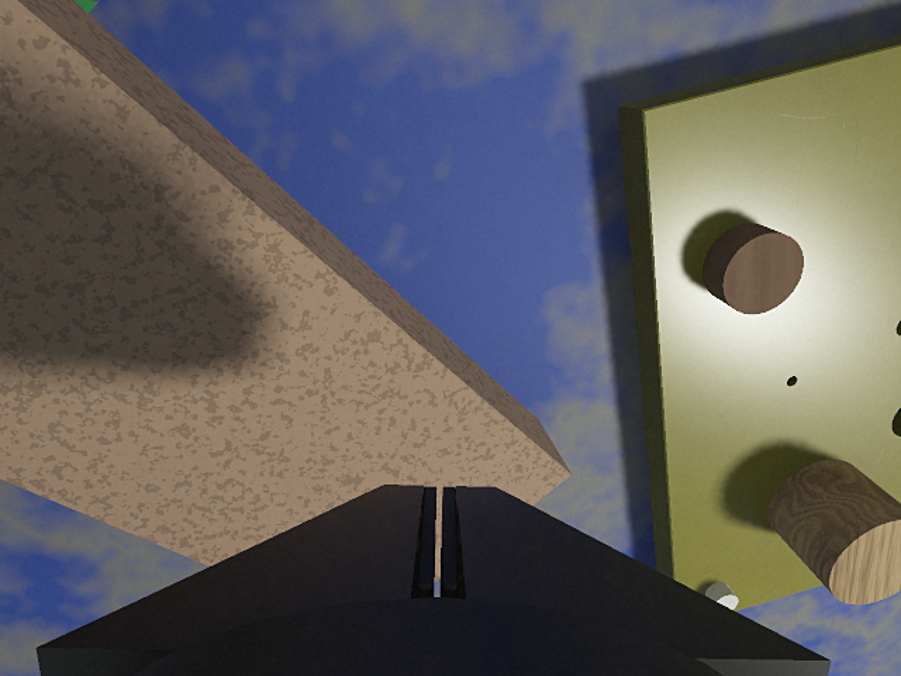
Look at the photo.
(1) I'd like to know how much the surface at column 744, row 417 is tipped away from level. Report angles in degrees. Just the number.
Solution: 0
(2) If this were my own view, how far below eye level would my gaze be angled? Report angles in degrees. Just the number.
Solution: 63
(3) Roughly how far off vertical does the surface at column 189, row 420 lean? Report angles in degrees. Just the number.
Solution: 81
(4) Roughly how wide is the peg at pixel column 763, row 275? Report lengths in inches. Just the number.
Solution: 1
